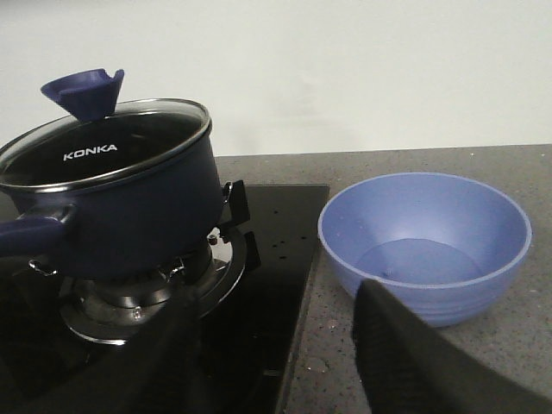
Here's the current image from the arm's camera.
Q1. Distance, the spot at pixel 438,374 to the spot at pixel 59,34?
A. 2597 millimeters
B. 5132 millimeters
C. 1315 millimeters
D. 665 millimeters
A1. D

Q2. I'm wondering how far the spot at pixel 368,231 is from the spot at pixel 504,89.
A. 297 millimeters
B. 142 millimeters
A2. A

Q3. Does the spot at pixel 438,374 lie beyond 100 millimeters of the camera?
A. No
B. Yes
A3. A

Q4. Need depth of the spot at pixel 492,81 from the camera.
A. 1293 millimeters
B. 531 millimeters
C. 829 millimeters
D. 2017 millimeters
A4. B

